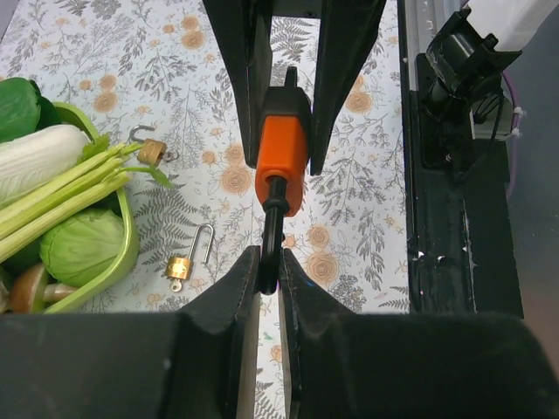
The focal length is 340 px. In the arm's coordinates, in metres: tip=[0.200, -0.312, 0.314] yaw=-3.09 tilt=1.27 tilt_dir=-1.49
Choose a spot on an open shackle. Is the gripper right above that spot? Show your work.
Open shackle: pixel (188, 257)
Going straight down, the gripper lands at: (269, 254)
Gap right in the picture ≈ -0.129 m
Gap up in the picture ≈ 0.074 m
Picture right, in the arm's axes = (cos(yaw), sin(yaw)) = (cos(-3.09), sin(-3.09)) = (-0.999, -0.052)
Picture up, in the arm's axes = (-sin(yaw), cos(yaw)) = (0.052, -0.999)
Move = gap right × picture right + gap up × picture up = -0.129 × (-0.999, -0.052) + 0.074 × (0.052, -0.999) = (0.133, -0.067) m
Target = tip + move = (0.200, -0.312) + (0.133, -0.067) = (0.333, -0.379) m
Length of the move = √(0.133² + (-0.067)²) = 0.149 m
Lined up (within 0.02 m)? 0.149 ≥ 0.02, so no
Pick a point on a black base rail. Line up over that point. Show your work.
Black base rail: pixel (450, 200)
Going straight down, the gripper lands at: (269, 254)
Gap right in the picture ≈ 0.220 m
Gap up in the picture ≈ 0.151 m
Picture right, in the arm's axes = (cos(yaw), sin(yaw)) = (cos(-3.09), sin(-3.09)) = (-0.999, -0.052)
Picture up, in the arm's axes = (-sin(yaw), cos(yaw)) = (0.052, -0.999)
Move = gap right × picture right + gap up × picture up = 0.220 × (-0.999, -0.052) + 0.151 × (0.052, -0.999) = (-0.212, -0.162) m
Target = tip + move = (0.200, -0.312) + (-0.212, -0.162) = (-0.012, -0.474) m
Length of the move = √((-0.212)² + (-0.162)²) = 0.267 m
Lined up to begin with (within 0.02 m)? 0.267 ≥ 0.02, so no
